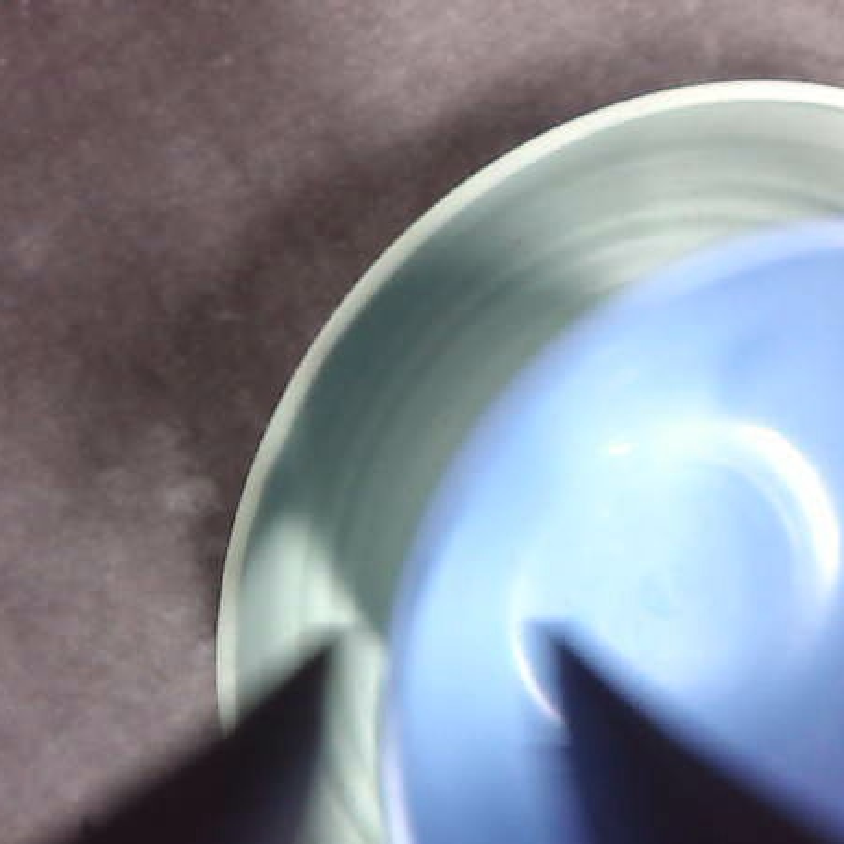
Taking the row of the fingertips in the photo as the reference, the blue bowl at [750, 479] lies above it.
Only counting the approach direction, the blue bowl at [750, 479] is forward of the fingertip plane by 2.1 inches.
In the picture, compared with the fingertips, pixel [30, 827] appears lower.
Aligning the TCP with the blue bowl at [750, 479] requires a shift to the right.
